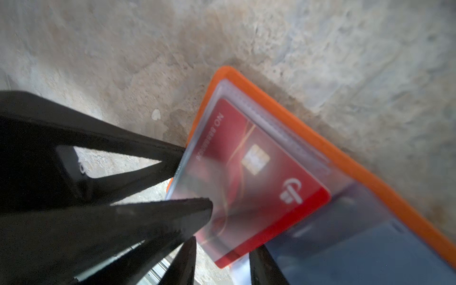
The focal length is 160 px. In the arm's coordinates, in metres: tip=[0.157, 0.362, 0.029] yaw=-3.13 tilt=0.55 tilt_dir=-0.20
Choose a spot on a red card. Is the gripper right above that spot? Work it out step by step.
Red card: at (246, 173)
Where the gripper would land: (218, 245)
Gap right in the image ~ 0.016 m
Gap up in the image ~ 0.049 m
Image right, in the arm's axes = (cos(yaw), sin(yaw)) = (cos(-3.13), sin(-3.13)) = (-1.000, -0.012)
Image up, in the arm's axes = (-sin(yaw), cos(yaw)) = (0.012, -1.000)
Move = gap right * image right + gap up * image up = 0.016 * (-1.000, -0.012) + 0.049 * (0.012, -1.000) = (-0.015, -0.049) m
Target = tip + move = (0.157, 0.362) + (-0.015, -0.049) = (0.142, 0.313) m
Distance to move = sqrt((-0.015)**2 + (-0.049)**2) = 0.051 m
Lined up (within 0.02 m)? 0.051 >= 0.02, so no
